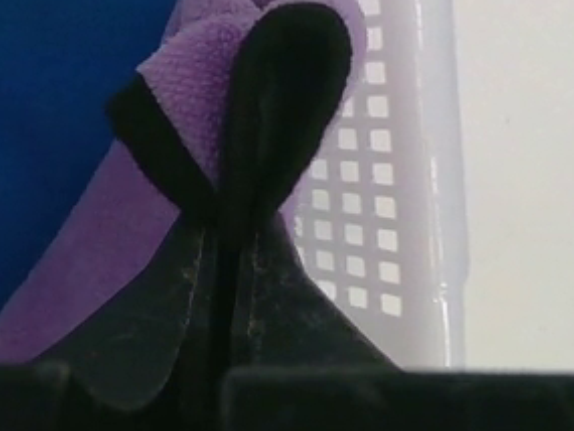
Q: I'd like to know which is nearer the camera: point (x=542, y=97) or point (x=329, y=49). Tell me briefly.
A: That would be point (x=329, y=49).
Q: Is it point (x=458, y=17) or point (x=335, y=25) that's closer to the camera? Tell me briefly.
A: Point (x=335, y=25), it seems.
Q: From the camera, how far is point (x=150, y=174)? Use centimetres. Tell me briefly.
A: Around 13.1 cm.
